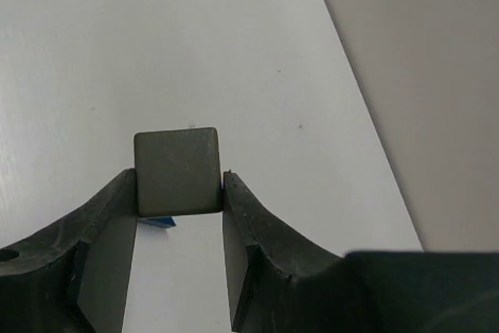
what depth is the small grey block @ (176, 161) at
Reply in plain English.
Seen from the camera, the small grey block @ (176, 161) lies at a depth of 14.0 centimetres.

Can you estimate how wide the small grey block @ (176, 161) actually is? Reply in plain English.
The estimated width of the small grey block @ (176, 161) is 2.8 centimetres.

